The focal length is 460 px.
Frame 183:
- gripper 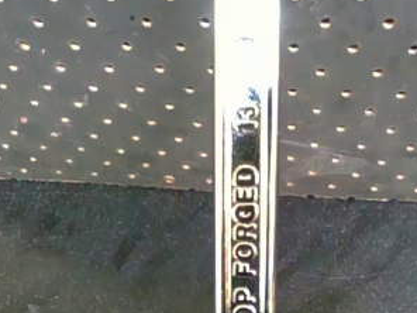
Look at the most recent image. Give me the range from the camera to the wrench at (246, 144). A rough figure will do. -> 79 mm
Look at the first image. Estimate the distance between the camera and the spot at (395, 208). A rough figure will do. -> 283 mm
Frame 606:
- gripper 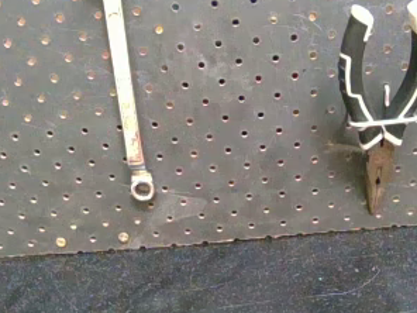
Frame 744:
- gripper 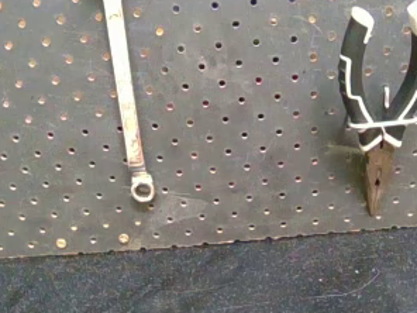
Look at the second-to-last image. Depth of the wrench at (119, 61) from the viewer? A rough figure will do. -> 321 mm
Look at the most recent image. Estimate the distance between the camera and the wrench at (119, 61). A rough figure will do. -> 321 mm
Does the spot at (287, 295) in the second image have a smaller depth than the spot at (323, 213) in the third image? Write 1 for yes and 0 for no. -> 1
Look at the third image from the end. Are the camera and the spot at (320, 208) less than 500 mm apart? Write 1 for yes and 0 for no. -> 1
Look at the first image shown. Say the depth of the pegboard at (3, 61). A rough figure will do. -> 244 mm
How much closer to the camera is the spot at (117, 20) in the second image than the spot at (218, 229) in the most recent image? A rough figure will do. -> 60 mm
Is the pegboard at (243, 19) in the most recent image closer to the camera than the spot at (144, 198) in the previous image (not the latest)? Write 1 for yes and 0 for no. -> 1
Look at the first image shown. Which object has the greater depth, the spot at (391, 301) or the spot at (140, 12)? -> The spot at (391, 301)
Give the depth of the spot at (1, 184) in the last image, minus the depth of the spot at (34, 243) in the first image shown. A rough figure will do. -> 58 mm
